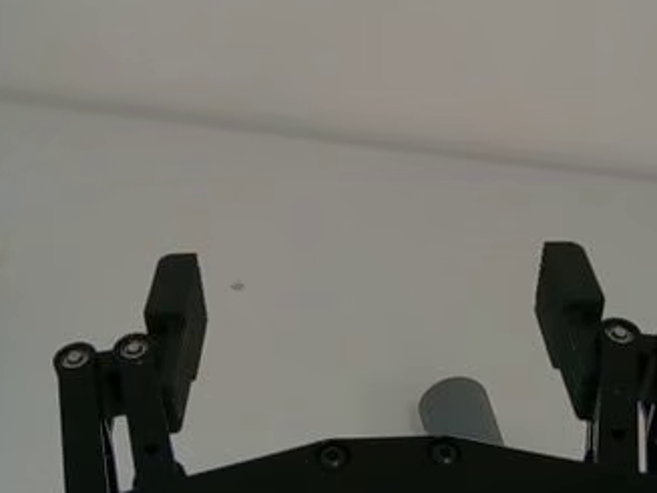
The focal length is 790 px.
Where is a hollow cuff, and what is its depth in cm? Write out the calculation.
Location: (457, 407)
Opposite edges: (418, 410), (493, 410)
Size in the image = 493 - 418 = 75 px
Physical size: about 2.9 cm
Distance = focal length * physical size / size in the image = 790 * 2.9 / 75 = 30.5 cm
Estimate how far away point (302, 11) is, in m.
0.463
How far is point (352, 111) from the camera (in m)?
0.493
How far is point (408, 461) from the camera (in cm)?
11.3
